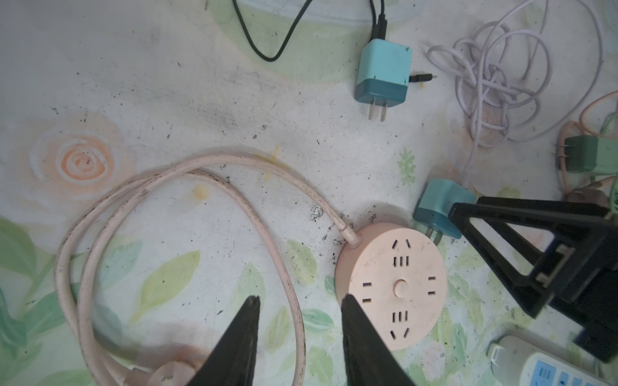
[request] From where this photo was taken, how far away is the surface at (53, 266)?
[reply] roughly 154 millimeters
[request] Where along the depth axis is the surface at (72, 68), counting from the camera?
[reply] roughly 158 millimeters
[request] Find the distance between the surface at (72, 68) and the surface at (53, 266).
[reply] roughly 134 millimeters
